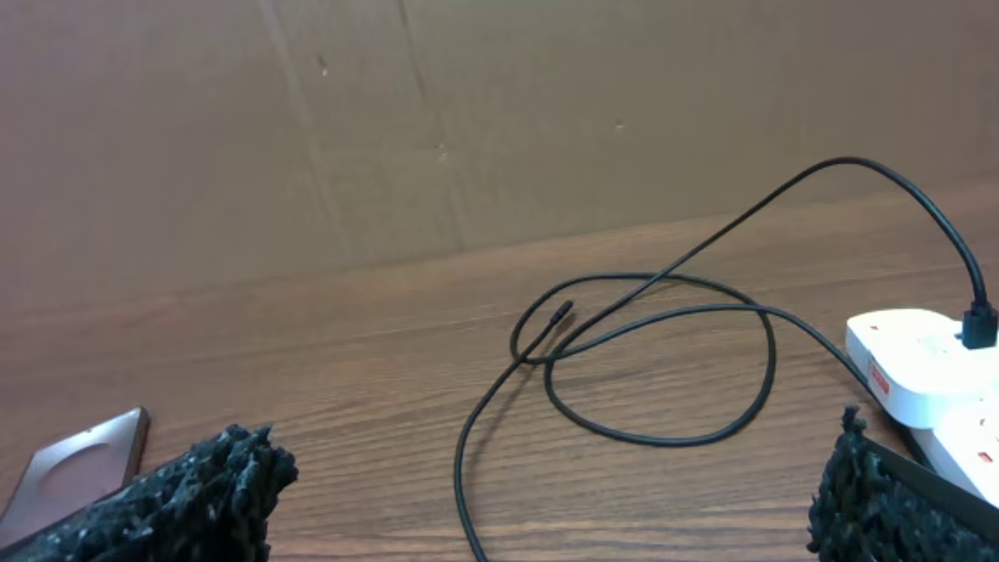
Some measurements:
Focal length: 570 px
Q1. For the next grasp on the black plug at (980,318), shift left or shift right?
A1. right

Q2. What is the depth gap between the gripper fingertips and the black plug at (980,318), along the approach direction only? Don't use digits.
A2. seventeen centimetres

